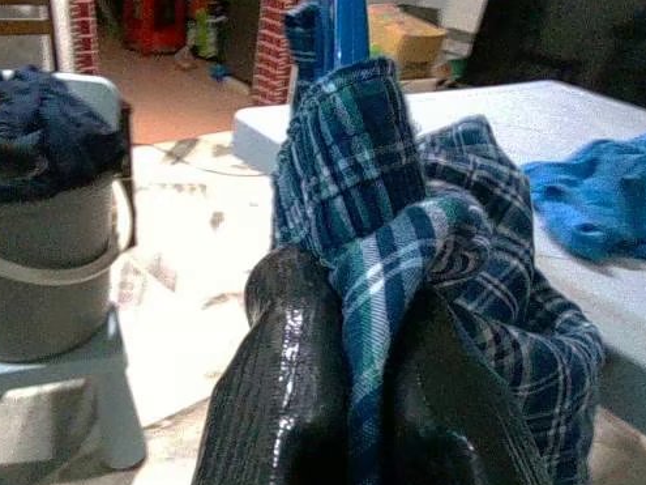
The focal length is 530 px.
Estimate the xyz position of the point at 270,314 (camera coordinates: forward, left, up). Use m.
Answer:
(0.067, 0.007, -0.009)

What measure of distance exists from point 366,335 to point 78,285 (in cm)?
80.0

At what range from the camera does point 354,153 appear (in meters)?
0.087

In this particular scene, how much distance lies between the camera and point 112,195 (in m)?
0.780

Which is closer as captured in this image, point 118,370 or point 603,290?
point 603,290

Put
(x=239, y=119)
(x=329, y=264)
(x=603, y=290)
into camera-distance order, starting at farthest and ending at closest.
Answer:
(x=239, y=119), (x=603, y=290), (x=329, y=264)

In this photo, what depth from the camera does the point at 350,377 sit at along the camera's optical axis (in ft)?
0.205

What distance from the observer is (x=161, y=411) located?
42.53 inches

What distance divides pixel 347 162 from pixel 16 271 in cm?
69.6

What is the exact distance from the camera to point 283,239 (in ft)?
0.311

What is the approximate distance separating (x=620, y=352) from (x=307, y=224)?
302mm

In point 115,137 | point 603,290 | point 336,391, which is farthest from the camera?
point 115,137

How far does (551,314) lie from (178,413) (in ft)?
3.450

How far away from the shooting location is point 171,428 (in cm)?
104.7

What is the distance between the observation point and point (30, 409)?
1.026 meters

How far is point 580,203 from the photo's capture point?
0.430 m

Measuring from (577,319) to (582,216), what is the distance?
28.5 cm

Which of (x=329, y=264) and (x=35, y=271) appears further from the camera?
(x=35, y=271)

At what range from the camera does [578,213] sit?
0.418 m

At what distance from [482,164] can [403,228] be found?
3.25 inches

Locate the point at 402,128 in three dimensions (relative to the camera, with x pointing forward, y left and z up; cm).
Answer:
(8.8, -1.3, 1.9)

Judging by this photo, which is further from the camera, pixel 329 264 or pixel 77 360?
pixel 77 360

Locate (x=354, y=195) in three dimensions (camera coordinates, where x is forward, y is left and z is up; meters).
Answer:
(0.086, -0.005, 0.008)
